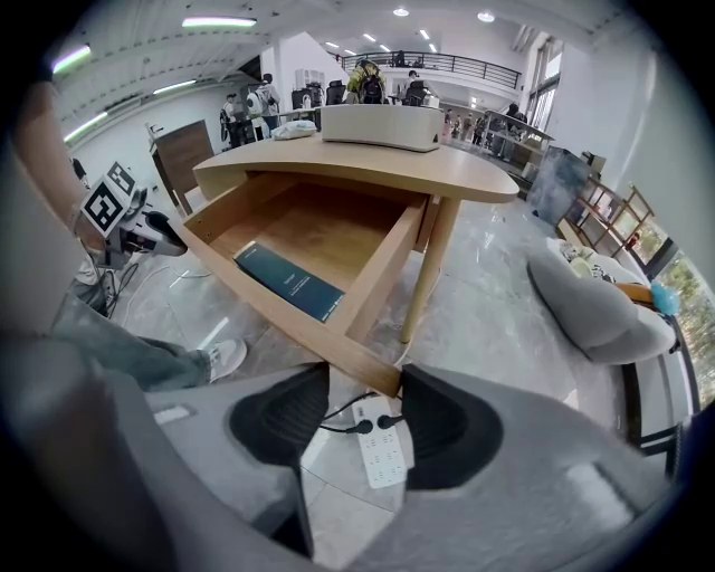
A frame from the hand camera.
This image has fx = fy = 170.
depth reading for pixel (313,190) - 13.9 in
pixel of the dark book - (288,283)
pixel (484,364) distance from lens - 17.7 in
